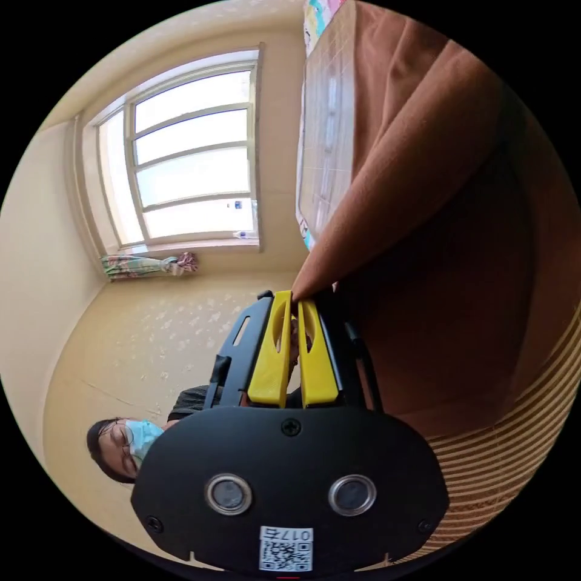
From the lens, the point at column 226, row 255 is about 1.71m away.
The distance between the lens and the point at column 165, row 299 is 1.47m.
The real-world distance between the point at column 165, row 299 and the point at column 251, row 267 is approximately 1.00m.
The Euclidean distance from the point at column 169, row 208 to the point at column 277, row 166 measures 1.29m.
Measured from the camera, the point at column 340, row 152 is 0.31m away.
The camera is separated from the point at column 258, row 209 by 1.42m.
Along the optical axis, the point at column 251, row 267 is offset behind the point at column 277, row 166 by 0.66m.
